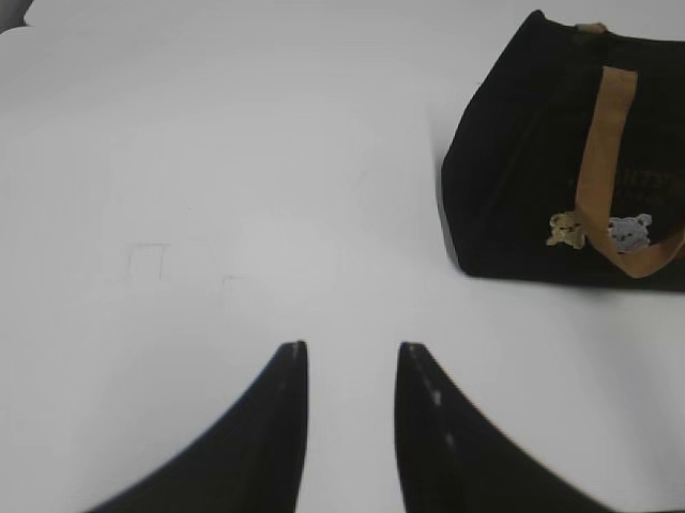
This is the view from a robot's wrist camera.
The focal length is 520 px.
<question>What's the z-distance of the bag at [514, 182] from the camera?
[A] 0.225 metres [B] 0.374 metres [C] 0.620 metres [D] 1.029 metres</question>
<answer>[B] 0.374 metres</answer>
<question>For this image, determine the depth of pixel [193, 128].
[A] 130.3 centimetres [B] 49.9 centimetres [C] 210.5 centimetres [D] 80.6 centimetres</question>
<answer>[B] 49.9 centimetres</answer>
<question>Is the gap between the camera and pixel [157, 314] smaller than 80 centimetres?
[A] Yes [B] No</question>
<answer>[A] Yes</answer>
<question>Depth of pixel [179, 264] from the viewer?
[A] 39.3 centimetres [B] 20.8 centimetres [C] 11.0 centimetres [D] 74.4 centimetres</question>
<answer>[A] 39.3 centimetres</answer>
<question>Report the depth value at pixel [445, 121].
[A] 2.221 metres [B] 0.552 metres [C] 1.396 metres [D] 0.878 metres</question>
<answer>[B] 0.552 metres</answer>
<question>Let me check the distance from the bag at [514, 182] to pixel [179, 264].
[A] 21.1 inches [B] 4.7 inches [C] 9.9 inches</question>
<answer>[C] 9.9 inches</answer>
